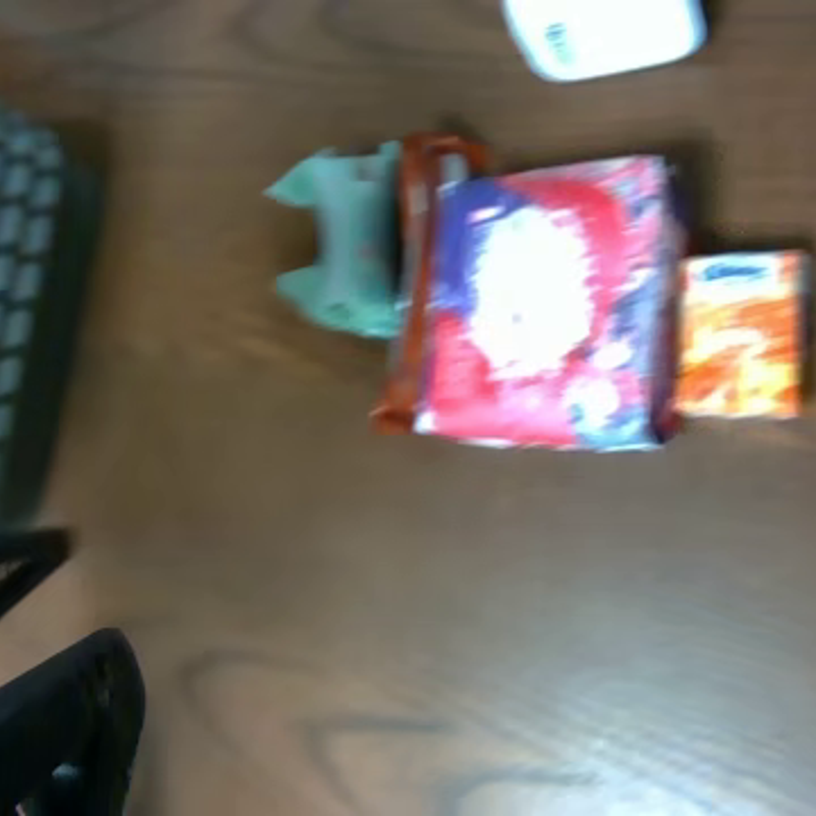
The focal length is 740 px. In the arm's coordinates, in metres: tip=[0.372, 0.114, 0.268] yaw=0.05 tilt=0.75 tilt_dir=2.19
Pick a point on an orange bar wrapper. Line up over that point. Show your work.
Orange bar wrapper: pixel (744, 284)
Spot straight below the gripper: (758, 578)
Error right in the picture ~ 0.005 m
Error up in the picture ~ 0.128 m
Picture right, in the arm's axes = (cos(yaw), sin(yaw)) = (cos(0.05), sin(0.05)) = (0.999, 0.050)
Picture up, in the arm's axes = (-sin(yaw), cos(yaw)) = (-0.050, 0.999)
Move = error right * picture right + error up * picture up = 0.005 * (0.999, 0.050) + 0.128 * (-0.050, 0.999) = (-0.001, 0.128) m
Target = tip + move = (0.372, 0.114) + (-0.001, 0.128) = (0.371, 0.242) m
Length of the move = sqrt((-0.001)**2 + 0.128**2) = 0.128 m
Lined up to begin with (within 0.02 m)? 0.128 >= 0.02, so no
